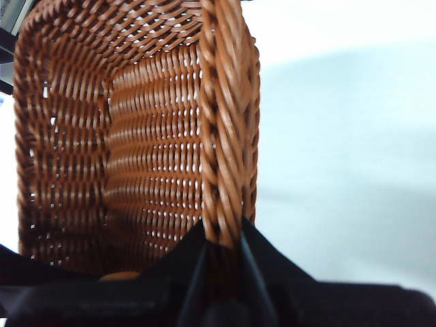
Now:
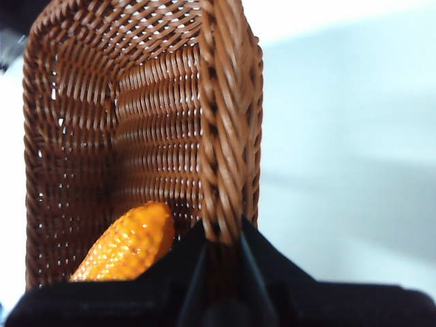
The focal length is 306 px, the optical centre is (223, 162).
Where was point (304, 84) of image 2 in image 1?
[299, 126]
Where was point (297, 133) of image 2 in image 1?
[291, 171]
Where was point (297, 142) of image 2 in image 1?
[291, 180]
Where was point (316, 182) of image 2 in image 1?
[308, 219]
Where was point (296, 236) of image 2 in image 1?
hidden
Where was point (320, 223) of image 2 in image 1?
[311, 261]
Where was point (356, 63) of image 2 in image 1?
[347, 109]
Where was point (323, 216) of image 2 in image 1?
[314, 254]
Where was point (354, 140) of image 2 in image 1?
[345, 181]
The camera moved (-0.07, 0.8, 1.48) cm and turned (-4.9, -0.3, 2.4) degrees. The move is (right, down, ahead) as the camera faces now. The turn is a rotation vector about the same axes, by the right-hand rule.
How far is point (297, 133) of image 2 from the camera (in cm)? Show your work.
Same point in image 1: (291, 171)
Lens distortion: small
With the camera's turn undone = (291, 171) rotated by (4.9, 0.3, -2.4) degrees = (293, 142)
Parallax in y = 142 − 133 = 9 px, too small to triangulate
Depth ≈ 30.2 cm
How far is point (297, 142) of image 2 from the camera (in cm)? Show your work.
Same point in image 1: (291, 180)
Lens distortion: small
With the camera's turn undone = (291, 180) rotated by (4.9, 0.3, -2.4) degrees = (293, 151)
Parallax in y = 151 − 142 = 9 px, too small to triangulate
Depth ≈ 29.9 cm
